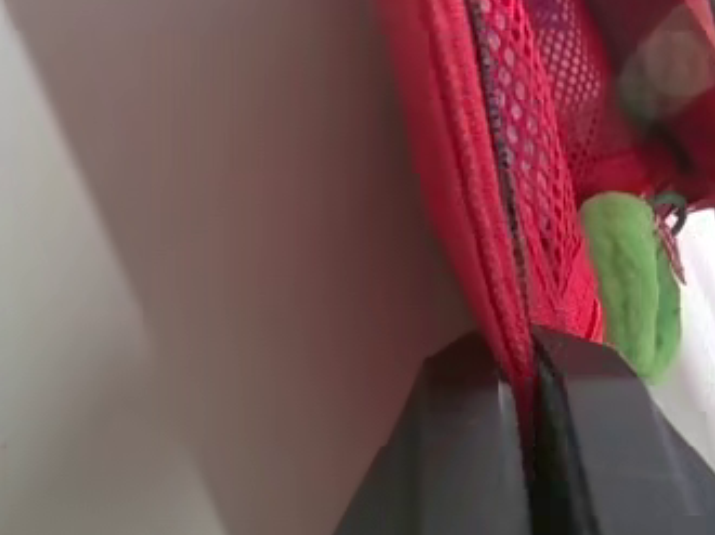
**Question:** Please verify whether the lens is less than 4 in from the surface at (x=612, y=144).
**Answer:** no

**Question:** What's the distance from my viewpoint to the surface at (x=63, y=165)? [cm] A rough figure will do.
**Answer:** around 10 cm

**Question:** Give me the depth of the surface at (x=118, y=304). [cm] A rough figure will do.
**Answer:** around 9 cm

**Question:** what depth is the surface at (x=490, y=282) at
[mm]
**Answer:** around 79 mm

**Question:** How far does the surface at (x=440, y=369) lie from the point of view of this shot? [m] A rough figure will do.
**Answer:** around 0.08 m

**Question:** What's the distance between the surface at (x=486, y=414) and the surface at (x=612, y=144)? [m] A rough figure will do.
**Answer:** around 0.20 m

